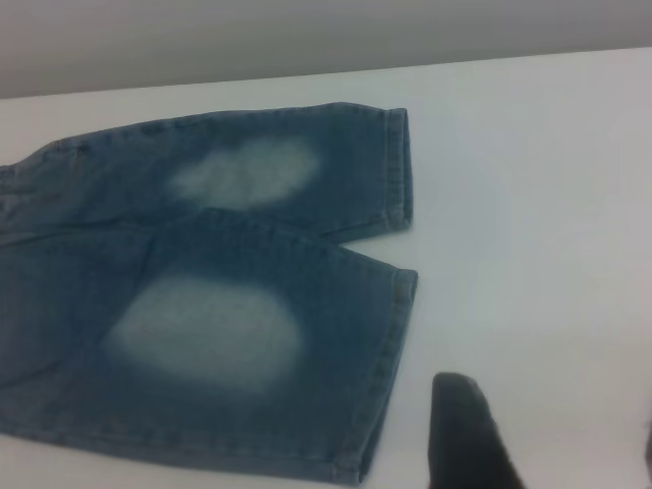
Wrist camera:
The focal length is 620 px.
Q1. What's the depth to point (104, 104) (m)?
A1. 0.810m

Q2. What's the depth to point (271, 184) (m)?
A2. 0.628m

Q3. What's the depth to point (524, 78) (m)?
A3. 0.672m

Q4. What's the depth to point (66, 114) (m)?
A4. 0.808m

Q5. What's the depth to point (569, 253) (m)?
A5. 0.518m

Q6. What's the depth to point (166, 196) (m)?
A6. 0.643m

